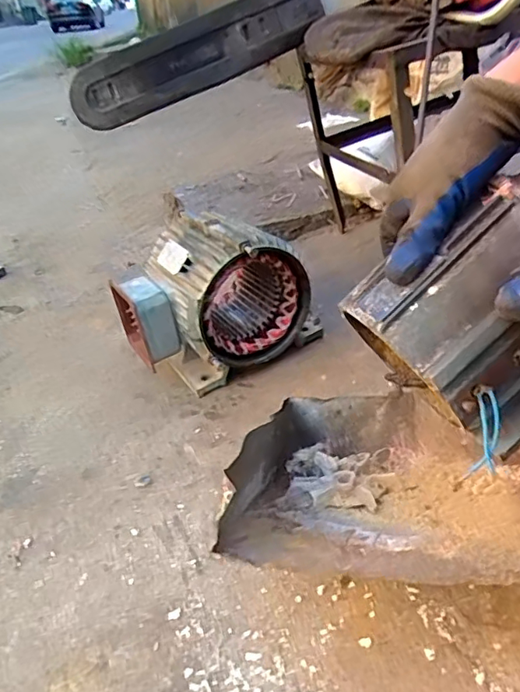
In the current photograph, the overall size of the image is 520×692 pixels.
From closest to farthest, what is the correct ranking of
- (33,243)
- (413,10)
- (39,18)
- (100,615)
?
(100,615), (413,10), (33,243), (39,18)

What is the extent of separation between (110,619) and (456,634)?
0.33m

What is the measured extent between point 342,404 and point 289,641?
0.882 ft

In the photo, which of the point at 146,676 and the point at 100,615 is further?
the point at 100,615

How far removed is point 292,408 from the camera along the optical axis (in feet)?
2.16

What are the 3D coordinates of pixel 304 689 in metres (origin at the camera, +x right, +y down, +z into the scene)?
(0.039, 0.296, 0.456)

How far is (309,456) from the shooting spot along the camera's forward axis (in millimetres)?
650

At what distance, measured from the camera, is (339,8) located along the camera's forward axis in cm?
83.7

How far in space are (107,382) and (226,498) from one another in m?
0.48

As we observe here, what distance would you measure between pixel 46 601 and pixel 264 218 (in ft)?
2.80

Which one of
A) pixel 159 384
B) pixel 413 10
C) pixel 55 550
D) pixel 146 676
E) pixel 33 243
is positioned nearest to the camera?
pixel 146 676

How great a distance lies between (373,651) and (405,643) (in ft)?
0.10

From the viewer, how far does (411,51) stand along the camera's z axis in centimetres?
67.3

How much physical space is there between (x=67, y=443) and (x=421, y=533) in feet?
1.61

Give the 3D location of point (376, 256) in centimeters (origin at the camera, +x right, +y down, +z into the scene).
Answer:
(23.4, -18.1, 106.4)

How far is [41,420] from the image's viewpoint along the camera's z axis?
776mm

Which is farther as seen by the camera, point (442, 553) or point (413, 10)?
point (413, 10)

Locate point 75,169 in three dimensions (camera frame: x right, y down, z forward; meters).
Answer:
(-0.519, -0.495, 1.484)

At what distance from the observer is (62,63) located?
170.5 centimetres

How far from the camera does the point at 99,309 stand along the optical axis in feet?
3.33

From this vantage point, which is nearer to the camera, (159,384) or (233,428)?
(233,428)

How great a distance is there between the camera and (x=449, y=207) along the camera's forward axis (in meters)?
0.35

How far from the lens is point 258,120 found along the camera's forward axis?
5.643 feet
